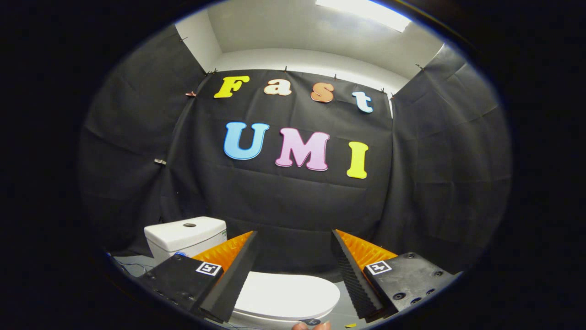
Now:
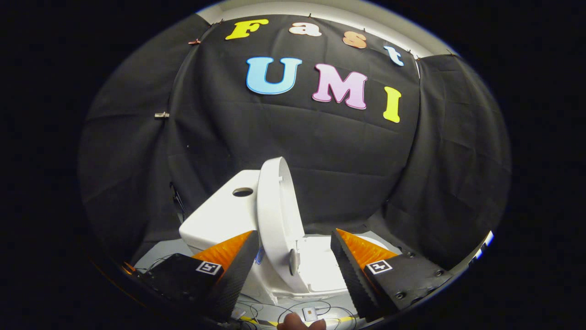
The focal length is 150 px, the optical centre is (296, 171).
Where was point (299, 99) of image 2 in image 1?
[264, 165]
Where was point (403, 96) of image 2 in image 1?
[370, 148]
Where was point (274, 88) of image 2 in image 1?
[244, 154]
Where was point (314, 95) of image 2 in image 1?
[277, 161]
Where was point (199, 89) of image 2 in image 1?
[190, 147]
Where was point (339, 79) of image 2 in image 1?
[300, 142]
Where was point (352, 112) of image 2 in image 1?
[313, 174]
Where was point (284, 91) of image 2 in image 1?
[252, 157]
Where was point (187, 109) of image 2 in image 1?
[179, 161]
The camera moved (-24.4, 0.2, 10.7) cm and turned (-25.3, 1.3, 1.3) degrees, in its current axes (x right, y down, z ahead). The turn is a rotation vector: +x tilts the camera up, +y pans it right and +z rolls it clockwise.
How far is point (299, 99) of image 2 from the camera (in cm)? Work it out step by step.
In image 1: (264, 165)
Lens distortion: too large to triangulate
Depth by eye ≈ 70.6 cm
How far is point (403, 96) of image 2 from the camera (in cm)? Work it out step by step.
In image 1: (370, 148)
Lens distortion: too large to triangulate
Depth by eye ≈ 76.0 cm
